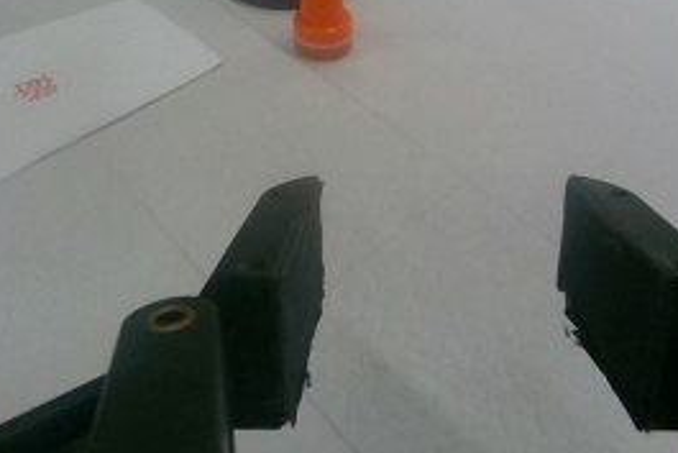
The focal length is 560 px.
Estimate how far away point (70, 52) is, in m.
0.241
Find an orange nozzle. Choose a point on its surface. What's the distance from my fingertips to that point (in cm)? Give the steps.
Where the fingertips would meet: at (437, 221), depth ≈ 11.2 cm
Orange nozzle: at (323, 19), depth ≈ 23.5 cm
Forward = object depth - fingertip depth = 23.5 - 11.2 = 12.3 cm
Right of the fingertips ≈ -3.8 cm
Down from the fingertips ≈ -7.8 cm
Distance = √(forward² + right² + down²) = √(12.3² + (-3.8)² + (-7.8)²) = 15.1 cm
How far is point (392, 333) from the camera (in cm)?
16.1
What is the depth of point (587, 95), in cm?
23.9
